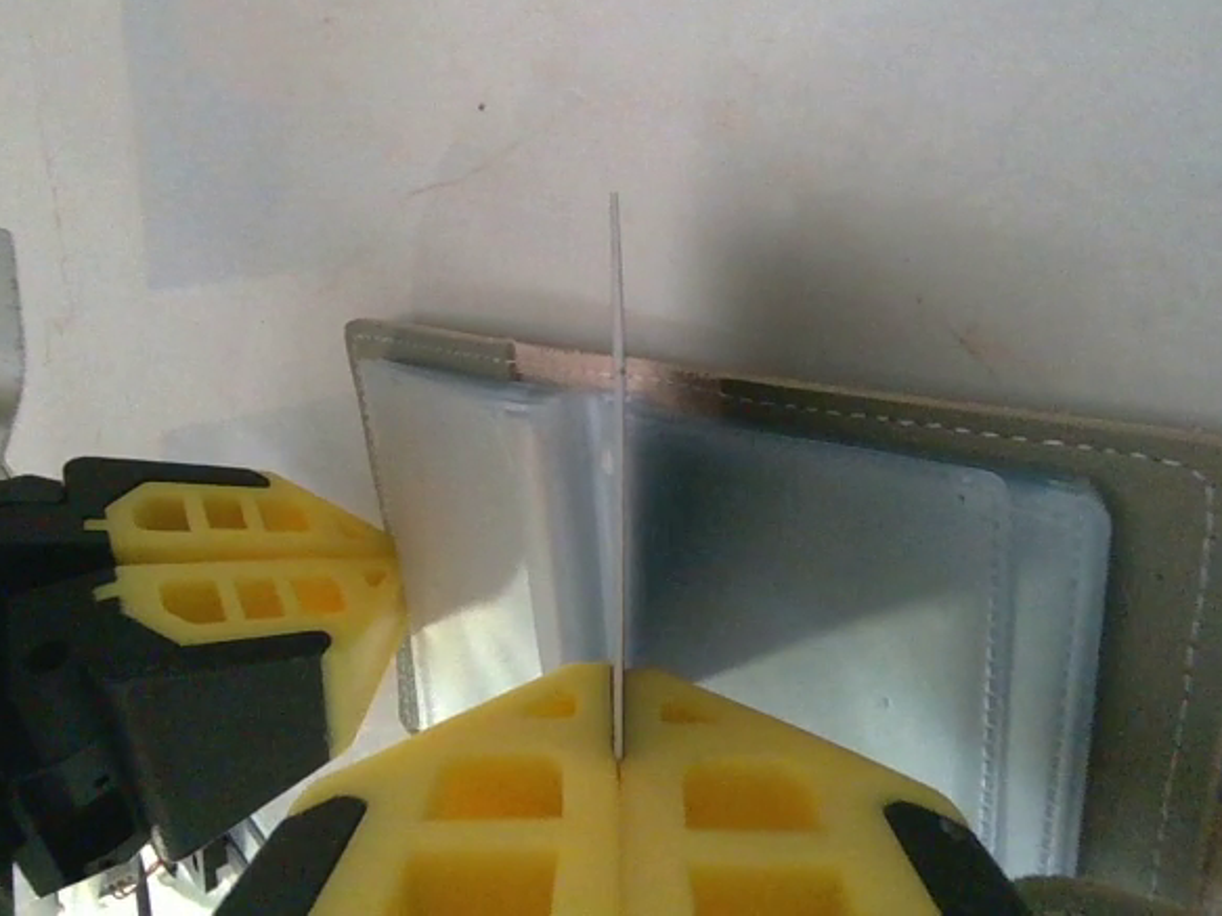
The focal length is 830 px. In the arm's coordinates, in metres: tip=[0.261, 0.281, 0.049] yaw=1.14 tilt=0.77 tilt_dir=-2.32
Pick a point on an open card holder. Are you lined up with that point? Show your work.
Open card holder: pixel (1183, 604)
Where the gripper would land, going straight down: (763, 619)
Error right in the picture ≈ 0.045 m
Error up in the picture ≈ 0.016 m
Picture right, in the arm's axes = (cos(yaw), sin(yaw)) = (cos(1.14), sin(1.14)) = (0.418, 0.909)
Picture up, in the arm's axes = (-sin(yaw), cos(yaw)) = (-0.909, 0.418)
Move = error right * picture right + error up * picture up = 0.045 * (0.418, 0.909) + 0.016 * (-0.909, 0.418) = (0.004, 0.048) m
New position = tip + move = (0.261, 0.281) + (0.004, 0.048) = (0.265, 0.329) m
Length of the move = sqrt(0.004^2 + 0.048^2) = 0.048 m
Lined up (within 0.02 m)? 0.048 >= 0.02, so no
